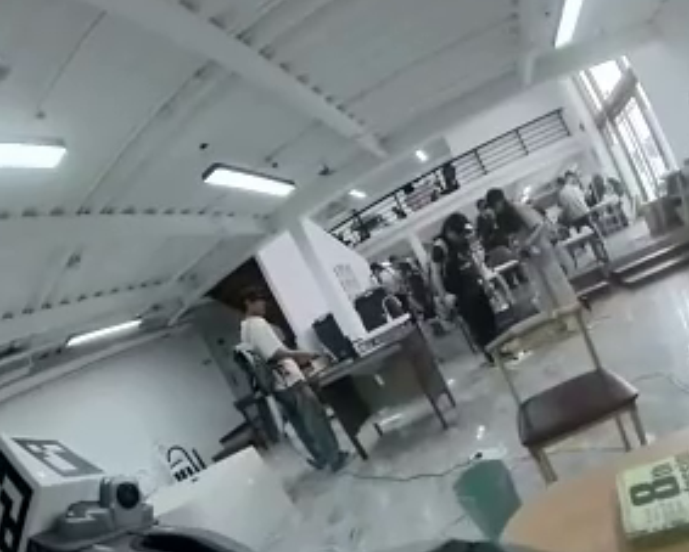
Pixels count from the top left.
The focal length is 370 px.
From the viewpoint of this photo, point (x=178, y=137) is 3.12 m away.
The camera is separated from point (x=356, y=91) by 3.57 m.
When point (x=590, y=526) and point (x=147, y=244) are compared by distance to the camera, the closer is point (x=590, y=526).
The camera's distance to point (x=351, y=144) is greater than its distance to point (x=269, y=42) by 1.94 m.
Point (x=332, y=400) sits 2.94 m from the camera.
The vector from point (x=178, y=137) to point (x=351, y=144) has a length of 2.04 m.
